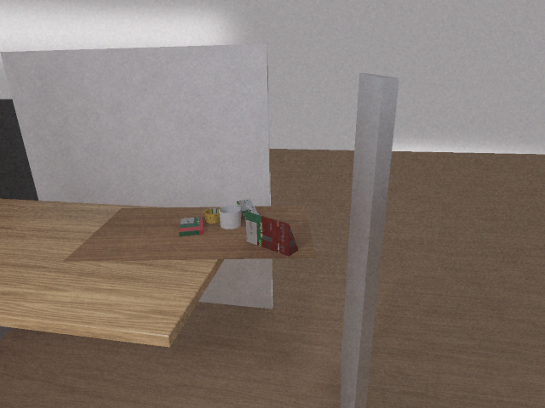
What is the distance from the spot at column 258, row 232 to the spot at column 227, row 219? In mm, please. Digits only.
158
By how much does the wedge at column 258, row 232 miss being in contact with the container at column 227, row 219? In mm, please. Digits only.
92
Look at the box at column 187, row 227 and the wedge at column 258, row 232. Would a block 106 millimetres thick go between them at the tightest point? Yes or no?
yes
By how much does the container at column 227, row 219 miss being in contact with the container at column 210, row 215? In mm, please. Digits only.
11
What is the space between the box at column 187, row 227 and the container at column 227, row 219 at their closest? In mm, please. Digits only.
55
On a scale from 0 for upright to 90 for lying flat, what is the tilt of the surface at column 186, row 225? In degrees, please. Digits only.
90
